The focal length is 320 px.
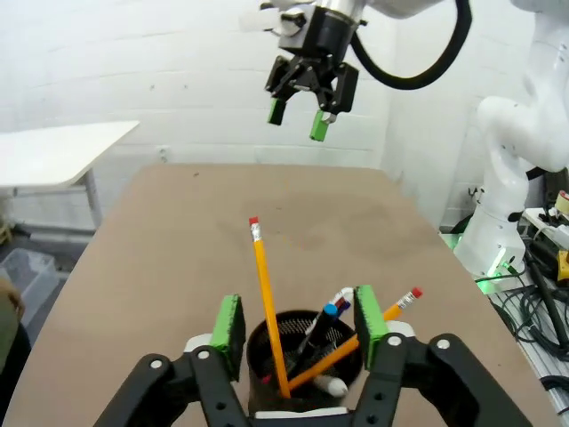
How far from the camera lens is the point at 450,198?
6.092ft

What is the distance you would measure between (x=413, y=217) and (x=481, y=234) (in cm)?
19.1

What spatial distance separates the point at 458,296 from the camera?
15.73 inches

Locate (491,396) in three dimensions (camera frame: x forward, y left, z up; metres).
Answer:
(0.066, -0.057, -0.049)

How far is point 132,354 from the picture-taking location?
291mm

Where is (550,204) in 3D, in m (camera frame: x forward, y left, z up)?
(0.826, -0.907, 0.048)

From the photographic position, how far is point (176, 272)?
1.343 feet

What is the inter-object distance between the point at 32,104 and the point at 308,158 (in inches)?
64.63

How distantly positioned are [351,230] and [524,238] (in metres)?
0.672

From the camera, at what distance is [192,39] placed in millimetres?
1324

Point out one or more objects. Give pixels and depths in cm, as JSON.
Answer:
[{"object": "pale pen", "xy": [331, 386], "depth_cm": 17.8}]

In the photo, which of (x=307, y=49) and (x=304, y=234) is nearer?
(x=307, y=49)

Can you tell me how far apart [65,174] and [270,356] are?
2.340 feet

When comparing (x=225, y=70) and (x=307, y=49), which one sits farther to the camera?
(x=225, y=70)

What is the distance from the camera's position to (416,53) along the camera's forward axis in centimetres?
138.9

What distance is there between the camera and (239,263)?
0.437 meters

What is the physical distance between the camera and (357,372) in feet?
0.680

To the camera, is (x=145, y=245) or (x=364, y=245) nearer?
(x=145, y=245)
